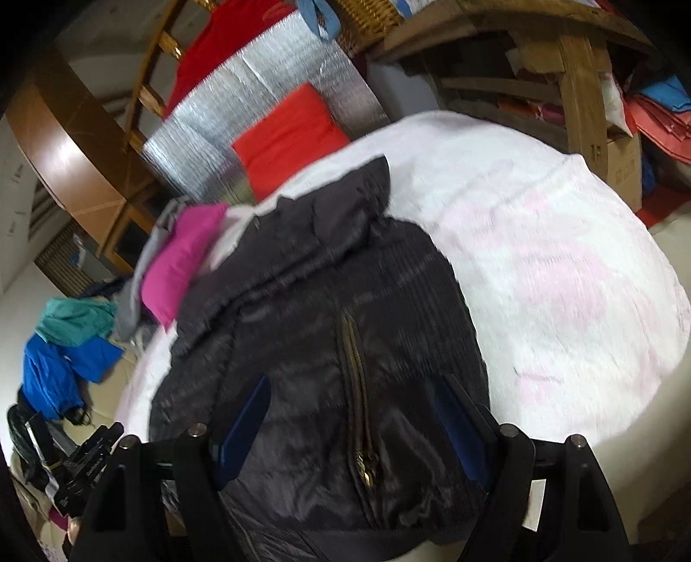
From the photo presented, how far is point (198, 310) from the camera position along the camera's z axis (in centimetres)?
39.3

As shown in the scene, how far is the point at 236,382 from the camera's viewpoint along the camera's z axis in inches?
10.27

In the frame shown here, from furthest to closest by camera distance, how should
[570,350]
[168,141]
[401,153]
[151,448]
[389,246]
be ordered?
[168,141] → [401,153] → [389,246] → [570,350] → [151,448]

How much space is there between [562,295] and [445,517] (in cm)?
18.2

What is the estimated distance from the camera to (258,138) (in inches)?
33.25

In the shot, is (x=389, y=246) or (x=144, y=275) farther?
(x=144, y=275)

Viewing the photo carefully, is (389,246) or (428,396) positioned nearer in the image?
(428,396)

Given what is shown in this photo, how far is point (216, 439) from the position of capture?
0.217 feet

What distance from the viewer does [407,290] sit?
0.215 meters

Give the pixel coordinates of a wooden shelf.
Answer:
(575, 87)

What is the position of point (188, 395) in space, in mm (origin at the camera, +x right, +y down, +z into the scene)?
(-230, 130, 314)

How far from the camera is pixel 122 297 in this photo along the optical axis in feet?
2.615

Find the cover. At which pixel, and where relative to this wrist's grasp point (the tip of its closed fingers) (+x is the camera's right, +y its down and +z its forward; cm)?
[540,260], offset (16.3, -7.5, 5.5)

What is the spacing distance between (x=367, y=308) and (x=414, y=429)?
0.110 metres

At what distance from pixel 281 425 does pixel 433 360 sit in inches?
5.35

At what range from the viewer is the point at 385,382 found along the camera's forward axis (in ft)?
0.605

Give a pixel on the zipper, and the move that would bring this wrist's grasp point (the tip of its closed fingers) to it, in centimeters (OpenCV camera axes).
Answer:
[359,389], offset (0.6, 2.8, 6.4)

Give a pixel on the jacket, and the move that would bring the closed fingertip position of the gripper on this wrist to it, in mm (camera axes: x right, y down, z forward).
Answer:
(302, 346), offset (-45, 3, 114)

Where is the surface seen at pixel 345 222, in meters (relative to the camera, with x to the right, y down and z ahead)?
(-0.005, -0.092, 0.290)

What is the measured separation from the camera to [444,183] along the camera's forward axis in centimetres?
31.3

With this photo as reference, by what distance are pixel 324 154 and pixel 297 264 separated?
2.087ft
